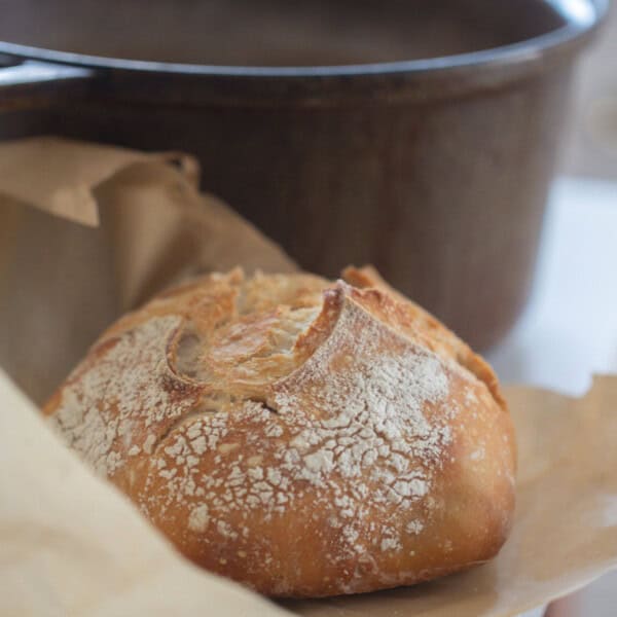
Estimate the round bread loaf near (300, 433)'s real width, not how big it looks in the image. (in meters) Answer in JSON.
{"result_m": 0.190}

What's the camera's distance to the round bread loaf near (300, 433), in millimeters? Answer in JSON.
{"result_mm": 688}

